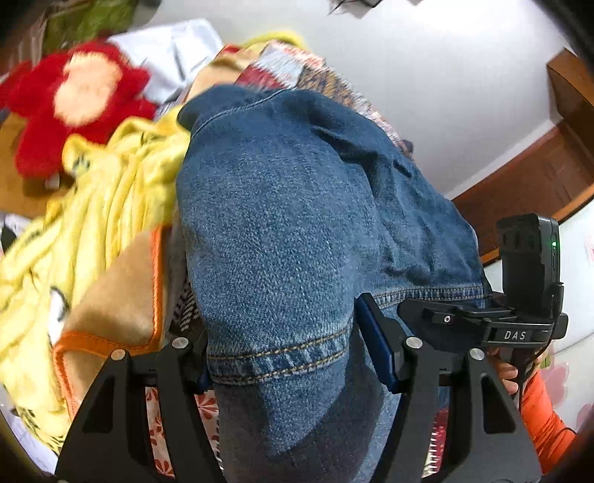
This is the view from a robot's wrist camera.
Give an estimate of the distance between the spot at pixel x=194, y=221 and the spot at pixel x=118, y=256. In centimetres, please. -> Roughly 9.9 cm.
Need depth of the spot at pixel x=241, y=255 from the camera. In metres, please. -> Roughly 0.081 m.
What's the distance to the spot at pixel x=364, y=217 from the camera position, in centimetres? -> Roughly 11.9 cm.
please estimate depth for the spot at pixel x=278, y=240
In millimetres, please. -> Roughly 84 mm.
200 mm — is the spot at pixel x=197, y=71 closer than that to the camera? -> No.
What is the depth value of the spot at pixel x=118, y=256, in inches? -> Roughly 5.1 in.
